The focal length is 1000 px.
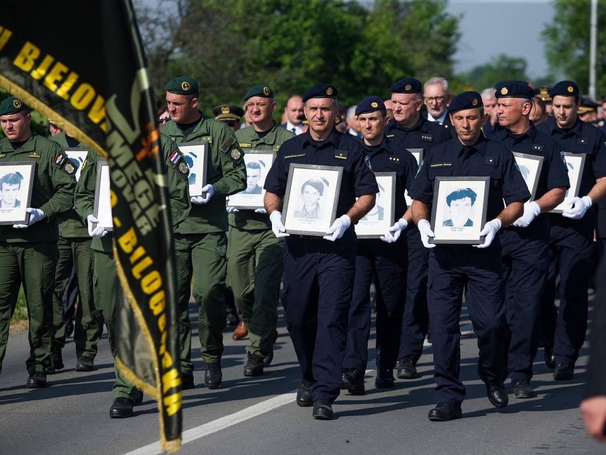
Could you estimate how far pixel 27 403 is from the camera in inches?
310

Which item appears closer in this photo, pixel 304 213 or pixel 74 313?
pixel 304 213

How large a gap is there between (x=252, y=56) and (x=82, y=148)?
81.5 ft

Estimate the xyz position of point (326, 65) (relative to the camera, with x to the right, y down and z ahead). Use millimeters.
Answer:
(1151, -7996, 49302)

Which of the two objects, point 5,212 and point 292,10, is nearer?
point 5,212

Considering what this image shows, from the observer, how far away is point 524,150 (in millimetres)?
8502

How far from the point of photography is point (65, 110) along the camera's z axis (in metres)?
3.84

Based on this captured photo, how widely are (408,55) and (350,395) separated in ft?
173

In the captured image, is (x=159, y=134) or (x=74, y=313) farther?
(x=74, y=313)

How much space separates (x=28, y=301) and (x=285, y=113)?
7464 millimetres

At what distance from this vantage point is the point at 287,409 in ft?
24.8

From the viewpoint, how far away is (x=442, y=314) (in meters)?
7.36

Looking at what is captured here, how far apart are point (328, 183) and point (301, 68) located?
3386 cm

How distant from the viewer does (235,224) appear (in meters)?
9.99

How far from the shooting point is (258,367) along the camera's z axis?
9.00 meters

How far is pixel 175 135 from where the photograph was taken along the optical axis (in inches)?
337

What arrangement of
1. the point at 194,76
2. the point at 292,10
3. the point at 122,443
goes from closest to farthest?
the point at 122,443 < the point at 194,76 < the point at 292,10

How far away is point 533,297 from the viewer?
829 centimetres

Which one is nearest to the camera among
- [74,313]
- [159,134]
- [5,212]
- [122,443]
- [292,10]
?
[159,134]

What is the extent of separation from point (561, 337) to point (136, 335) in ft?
19.7

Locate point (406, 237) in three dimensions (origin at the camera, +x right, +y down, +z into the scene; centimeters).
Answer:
(93, 9, 896)

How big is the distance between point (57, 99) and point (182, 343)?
14.8ft

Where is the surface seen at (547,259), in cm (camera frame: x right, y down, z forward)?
(208, 28, 848)
